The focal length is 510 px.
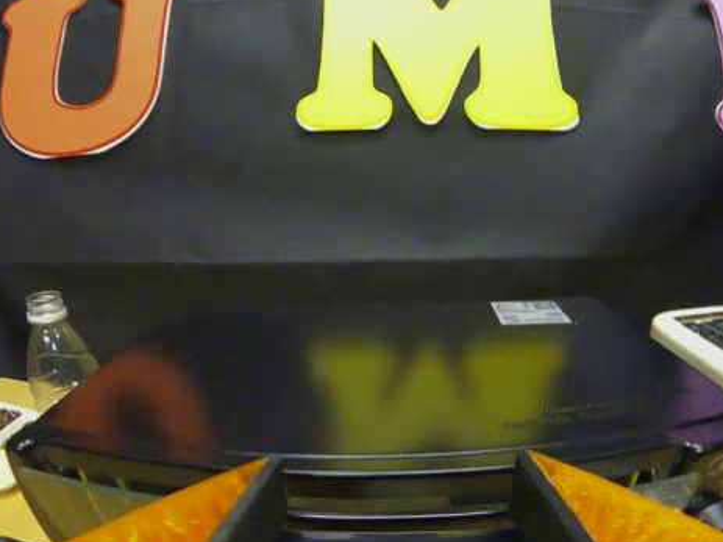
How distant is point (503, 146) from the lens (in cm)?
50.7

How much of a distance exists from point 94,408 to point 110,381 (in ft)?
0.095

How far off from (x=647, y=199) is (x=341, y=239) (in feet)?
1.170

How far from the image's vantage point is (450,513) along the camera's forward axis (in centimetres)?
14.0

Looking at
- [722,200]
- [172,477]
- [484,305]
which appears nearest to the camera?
[172,477]

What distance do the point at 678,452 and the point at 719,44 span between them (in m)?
0.618

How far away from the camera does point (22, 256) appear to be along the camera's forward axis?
0.545 metres

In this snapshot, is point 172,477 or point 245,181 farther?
point 245,181

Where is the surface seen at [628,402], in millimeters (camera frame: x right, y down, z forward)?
(106, 61, 173)

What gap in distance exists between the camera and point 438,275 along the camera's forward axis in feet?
1.735

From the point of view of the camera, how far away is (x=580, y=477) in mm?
117

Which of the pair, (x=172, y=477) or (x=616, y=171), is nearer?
(x=172, y=477)

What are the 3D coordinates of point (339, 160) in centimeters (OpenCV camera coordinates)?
(-2.4, -13.3, 51.8)

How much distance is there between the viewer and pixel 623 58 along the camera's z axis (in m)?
0.483

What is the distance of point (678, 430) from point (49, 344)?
36.2 cm

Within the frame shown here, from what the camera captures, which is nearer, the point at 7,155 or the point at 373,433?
the point at 373,433

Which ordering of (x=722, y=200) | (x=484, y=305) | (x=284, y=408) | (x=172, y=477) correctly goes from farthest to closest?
(x=722, y=200)
(x=484, y=305)
(x=284, y=408)
(x=172, y=477)

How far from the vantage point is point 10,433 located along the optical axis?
396 millimetres

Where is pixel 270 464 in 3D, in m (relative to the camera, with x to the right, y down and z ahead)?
(-0.029, 0.067, 0.141)

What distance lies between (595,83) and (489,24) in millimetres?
146

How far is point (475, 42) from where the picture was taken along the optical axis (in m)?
0.497

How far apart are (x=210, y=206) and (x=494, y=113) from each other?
13.03 inches

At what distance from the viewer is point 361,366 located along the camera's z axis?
9.09 inches
